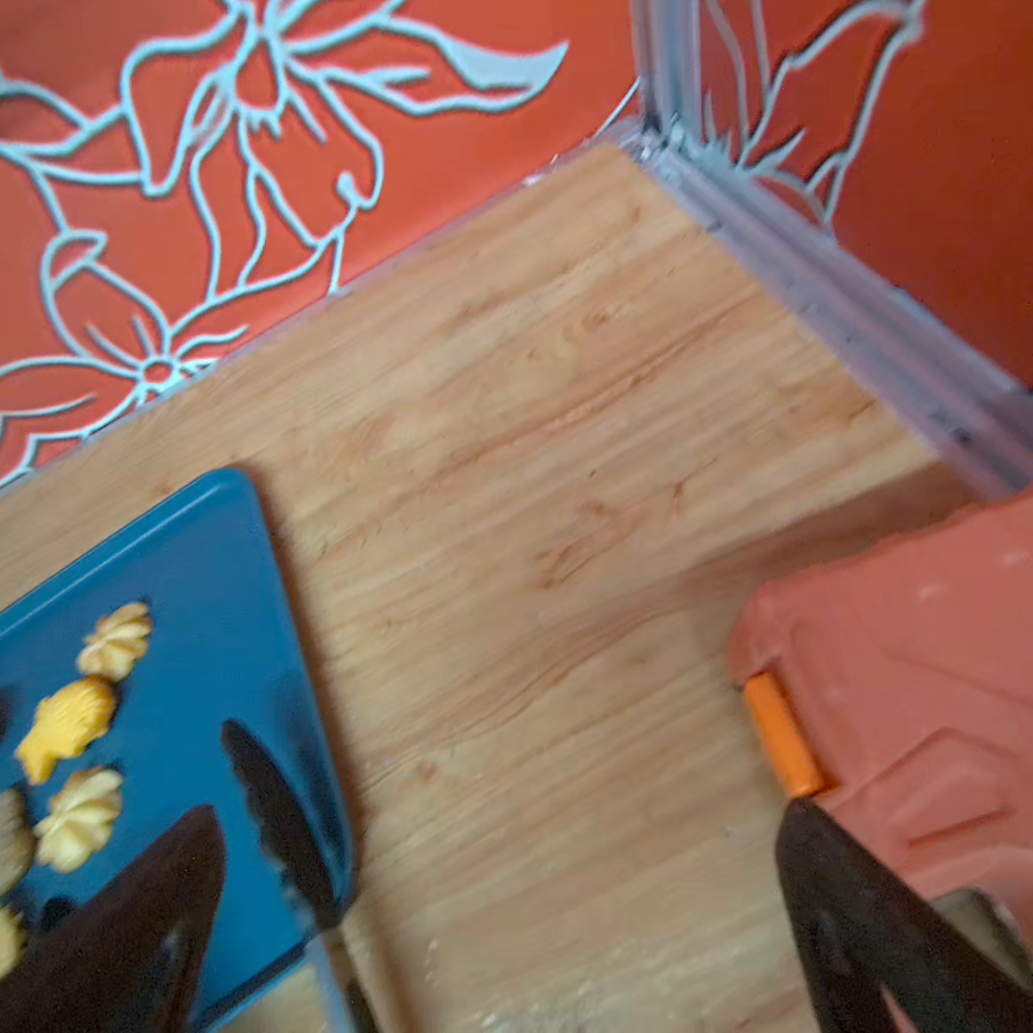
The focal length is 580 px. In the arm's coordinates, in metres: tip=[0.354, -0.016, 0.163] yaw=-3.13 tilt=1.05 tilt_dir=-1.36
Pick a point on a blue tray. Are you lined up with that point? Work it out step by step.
Blue tray: pixel (192, 557)
Where the gripper would land if lowered vertically: (638, 866)
Error right in the picture ≈ -0.257 m
Error up in the picture ≈ 0.156 m
Picture right, in the arm's axes = (cos(yaw), sin(yaw)) = (cos(-3.13), sin(-3.13)) = (-1.000, -0.012)
Picture up, in the arm's axes = (-sin(yaw), cos(yaw)) = (0.012, -1.000)
Move = error right * picture right + error up * picture up = -0.257 * (-1.000, -0.012) + 0.156 * (0.012, -1.000) = (0.259, -0.153) m
Goal = tip + move = (0.354, -0.016) + (0.259, -0.153) = (0.613, -0.169) m
Distance to move = sqrt(0.259^2 + (-0.153)^2) = 0.301 m
Lined up (within 0.02 m)? 0.301 >= 0.02, so no
